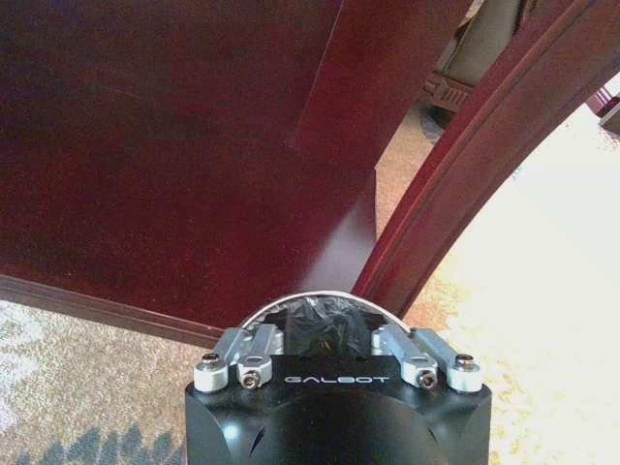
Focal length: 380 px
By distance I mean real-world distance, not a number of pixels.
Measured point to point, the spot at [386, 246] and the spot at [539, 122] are 18 cm apart.
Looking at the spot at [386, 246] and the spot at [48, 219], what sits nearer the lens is the spot at [386, 246].
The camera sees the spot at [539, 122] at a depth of 31 cm.
